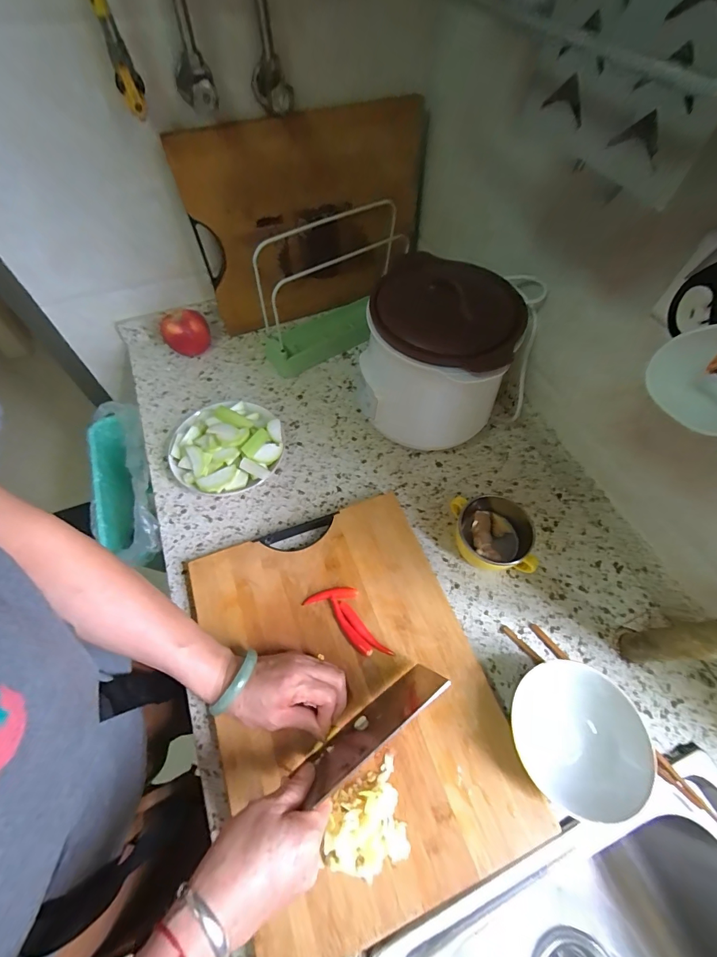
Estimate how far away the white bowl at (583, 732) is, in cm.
39.6
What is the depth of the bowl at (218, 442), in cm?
58.0
